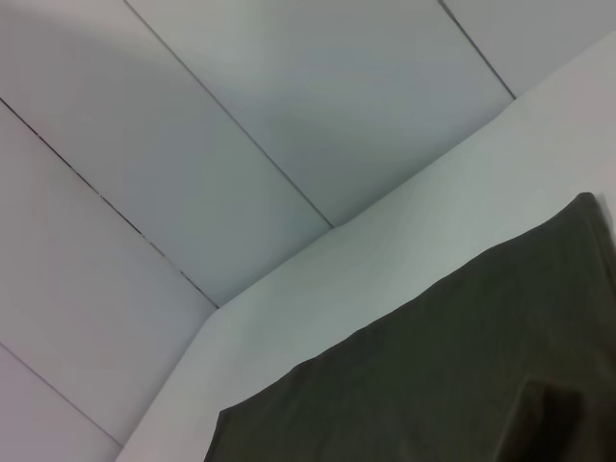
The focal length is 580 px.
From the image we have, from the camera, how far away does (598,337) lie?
0.393m

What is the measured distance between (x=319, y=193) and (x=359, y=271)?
0.891 ft

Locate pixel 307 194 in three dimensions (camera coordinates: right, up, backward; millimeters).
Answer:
(-11, 72, -1067)

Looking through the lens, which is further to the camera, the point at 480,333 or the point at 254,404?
the point at 254,404

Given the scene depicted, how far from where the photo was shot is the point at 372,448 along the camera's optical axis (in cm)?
48.1

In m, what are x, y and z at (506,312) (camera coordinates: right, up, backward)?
(0.161, -0.065, -0.488)

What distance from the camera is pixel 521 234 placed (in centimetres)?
57.2

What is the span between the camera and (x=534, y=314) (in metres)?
0.461

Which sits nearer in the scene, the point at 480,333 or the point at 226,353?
the point at 480,333

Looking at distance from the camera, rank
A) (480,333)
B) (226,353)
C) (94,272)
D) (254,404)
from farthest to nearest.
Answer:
(94,272) → (226,353) → (254,404) → (480,333)

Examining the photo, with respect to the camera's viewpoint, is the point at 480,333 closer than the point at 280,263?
Yes

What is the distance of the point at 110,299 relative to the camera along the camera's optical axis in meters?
1.151

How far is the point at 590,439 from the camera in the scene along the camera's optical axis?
0.332 meters

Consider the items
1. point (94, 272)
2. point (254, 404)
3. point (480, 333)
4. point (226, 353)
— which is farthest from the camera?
point (94, 272)

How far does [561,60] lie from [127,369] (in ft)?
2.996

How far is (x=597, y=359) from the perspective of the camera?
37.8 cm

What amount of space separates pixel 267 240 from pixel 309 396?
21.68 inches

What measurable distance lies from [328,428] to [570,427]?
26.0 centimetres

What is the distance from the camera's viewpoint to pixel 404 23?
86.0 centimetres

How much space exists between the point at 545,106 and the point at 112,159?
801 millimetres

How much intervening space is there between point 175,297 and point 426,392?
0.874 m

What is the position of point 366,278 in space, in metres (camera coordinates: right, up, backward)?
(0.072, -0.061, -0.786)

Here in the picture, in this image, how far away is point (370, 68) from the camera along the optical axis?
908mm
